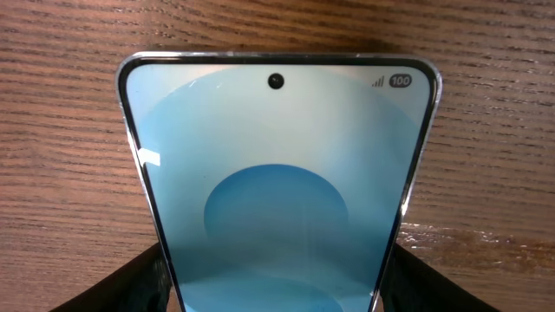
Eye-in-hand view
Work out how far the phone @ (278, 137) is from the camera's viewpoint. Measure in inches.
2.5 in.
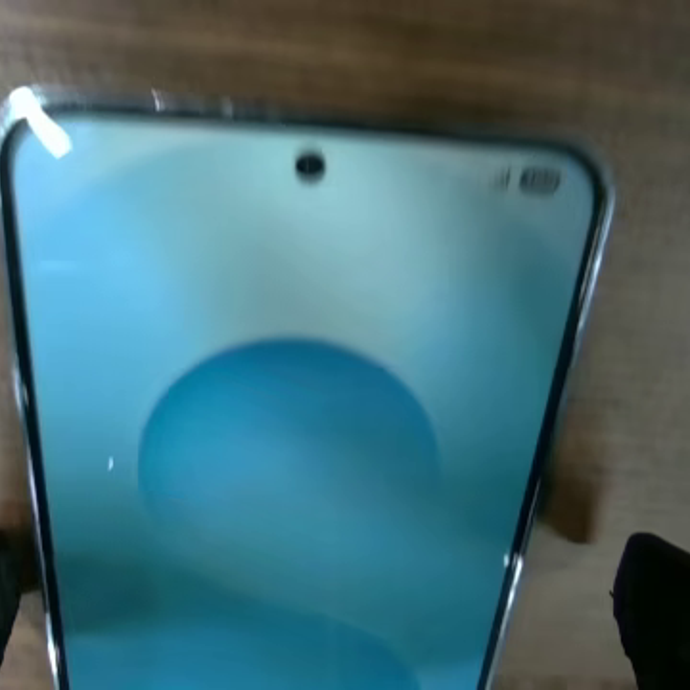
Work out how far the phone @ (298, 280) is from the camera's viewpoint. Measure in inches.
2.9 in.
